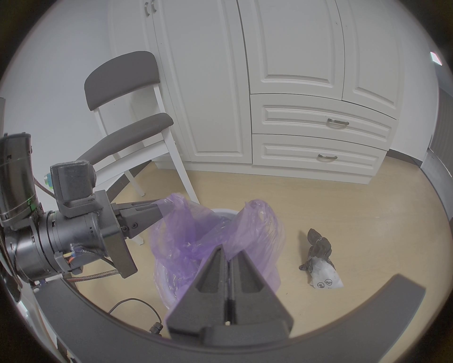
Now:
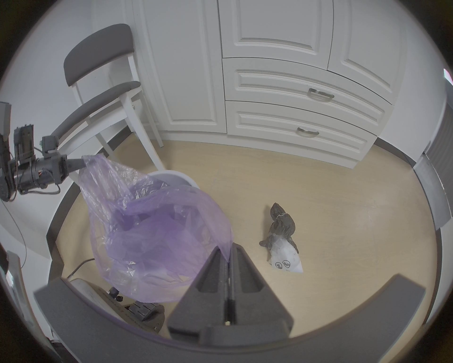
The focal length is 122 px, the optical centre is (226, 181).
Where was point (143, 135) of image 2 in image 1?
[181, 169]
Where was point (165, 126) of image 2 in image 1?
[190, 157]
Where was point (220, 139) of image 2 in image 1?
[244, 169]
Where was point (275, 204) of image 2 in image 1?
[311, 230]
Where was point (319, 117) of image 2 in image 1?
[336, 143]
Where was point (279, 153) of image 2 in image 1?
[301, 179]
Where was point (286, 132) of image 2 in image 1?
[307, 159]
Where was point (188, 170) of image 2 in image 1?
[217, 201]
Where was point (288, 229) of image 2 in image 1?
[328, 252]
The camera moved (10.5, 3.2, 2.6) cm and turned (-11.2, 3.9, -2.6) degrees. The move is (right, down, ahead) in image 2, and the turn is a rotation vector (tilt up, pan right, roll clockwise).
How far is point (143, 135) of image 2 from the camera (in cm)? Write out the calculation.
Same point in image 1: (181, 169)
Lens distortion: too large to triangulate
Estimated depth ≈ 33.6 cm
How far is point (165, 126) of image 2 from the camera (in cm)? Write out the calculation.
Same point in image 1: (190, 157)
Lens distortion: too large to triangulate
Estimated depth ≈ 69.1 cm
